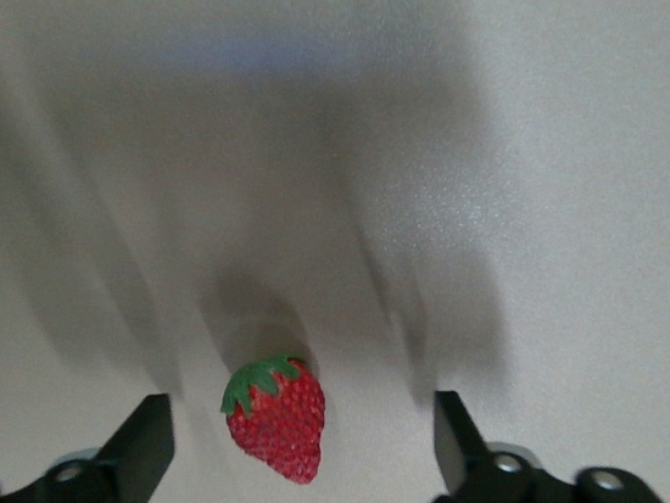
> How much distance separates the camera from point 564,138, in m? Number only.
0.132
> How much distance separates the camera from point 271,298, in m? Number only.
0.148
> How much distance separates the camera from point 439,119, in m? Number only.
0.133
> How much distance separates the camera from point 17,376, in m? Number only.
0.160
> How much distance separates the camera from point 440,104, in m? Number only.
0.132
